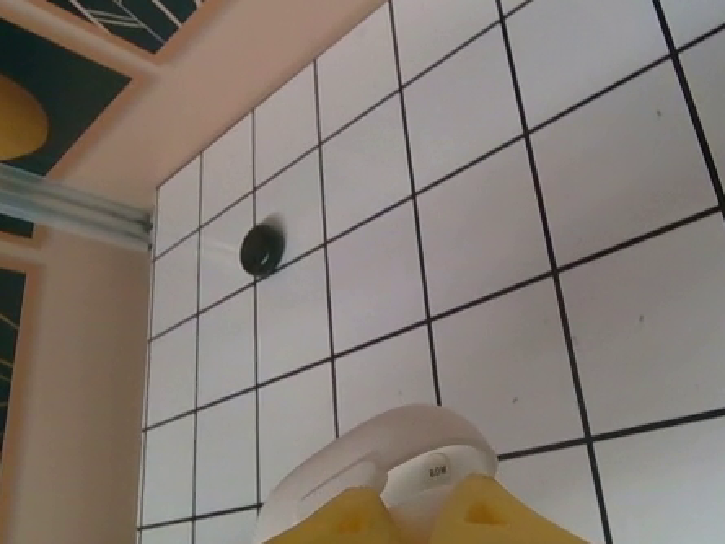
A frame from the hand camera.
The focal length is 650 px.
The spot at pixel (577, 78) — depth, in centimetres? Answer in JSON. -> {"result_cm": 40.3}
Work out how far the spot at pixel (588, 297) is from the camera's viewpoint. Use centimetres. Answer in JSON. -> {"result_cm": 36.0}
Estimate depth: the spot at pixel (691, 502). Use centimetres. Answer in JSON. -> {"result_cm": 29.5}
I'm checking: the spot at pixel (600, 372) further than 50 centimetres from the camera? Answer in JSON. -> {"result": false}
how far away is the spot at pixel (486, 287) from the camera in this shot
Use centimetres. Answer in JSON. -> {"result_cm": 41.6}
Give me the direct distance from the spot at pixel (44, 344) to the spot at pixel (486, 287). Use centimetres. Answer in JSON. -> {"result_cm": 55.5}
